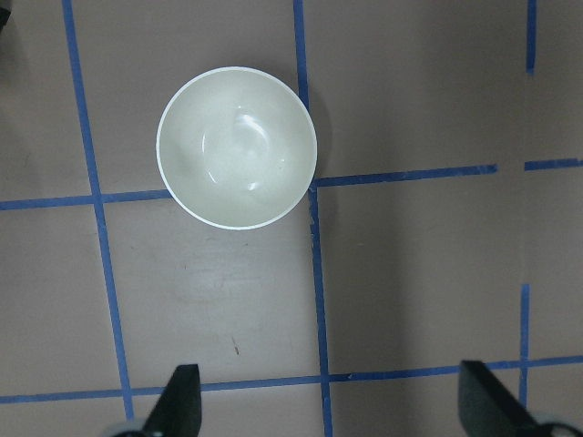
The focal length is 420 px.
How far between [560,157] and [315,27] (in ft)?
0.995

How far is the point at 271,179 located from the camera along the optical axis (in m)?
0.460

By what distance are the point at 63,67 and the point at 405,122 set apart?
1.212 ft

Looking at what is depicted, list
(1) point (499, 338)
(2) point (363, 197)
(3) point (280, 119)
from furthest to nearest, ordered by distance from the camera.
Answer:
(1) point (499, 338)
(2) point (363, 197)
(3) point (280, 119)

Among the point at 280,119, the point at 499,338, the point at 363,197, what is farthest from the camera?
the point at 499,338

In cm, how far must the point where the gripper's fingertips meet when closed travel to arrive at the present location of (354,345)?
36.0

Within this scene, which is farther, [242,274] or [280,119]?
[242,274]

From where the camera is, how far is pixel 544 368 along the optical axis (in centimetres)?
51.1

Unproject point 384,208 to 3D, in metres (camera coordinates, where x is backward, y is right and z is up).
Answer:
(-0.475, 0.102, 0.013)

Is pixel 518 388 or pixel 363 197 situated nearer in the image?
pixel 363 197

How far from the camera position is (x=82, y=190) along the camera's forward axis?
1.537 feet

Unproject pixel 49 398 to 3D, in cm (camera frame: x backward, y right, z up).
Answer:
(-51.3, -29.8, -21.7)

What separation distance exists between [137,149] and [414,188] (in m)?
0.308

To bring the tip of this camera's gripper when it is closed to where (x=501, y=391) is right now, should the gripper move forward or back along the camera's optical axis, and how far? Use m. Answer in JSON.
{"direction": "back", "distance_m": 0.038}

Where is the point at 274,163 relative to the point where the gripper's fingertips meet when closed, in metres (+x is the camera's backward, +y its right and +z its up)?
(-0.298, -0.033, 0.119)

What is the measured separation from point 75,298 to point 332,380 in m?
0.319

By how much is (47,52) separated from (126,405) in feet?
1.356

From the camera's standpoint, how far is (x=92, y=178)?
1.531 ft

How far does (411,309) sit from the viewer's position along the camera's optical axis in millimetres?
496

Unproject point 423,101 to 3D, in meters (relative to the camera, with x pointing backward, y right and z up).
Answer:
(-0.454, 0.139, 0.128)

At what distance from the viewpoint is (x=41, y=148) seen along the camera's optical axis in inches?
18.10

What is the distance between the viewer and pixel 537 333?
50.3 centimetres

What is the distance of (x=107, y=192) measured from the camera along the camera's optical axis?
47.0 cm

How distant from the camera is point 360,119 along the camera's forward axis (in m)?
0.458

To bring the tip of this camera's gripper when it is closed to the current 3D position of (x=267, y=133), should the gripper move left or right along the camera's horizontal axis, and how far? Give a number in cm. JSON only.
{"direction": "left", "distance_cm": 4.1}

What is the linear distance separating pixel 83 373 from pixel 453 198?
0.481 meters

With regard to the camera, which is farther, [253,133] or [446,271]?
[446,271]
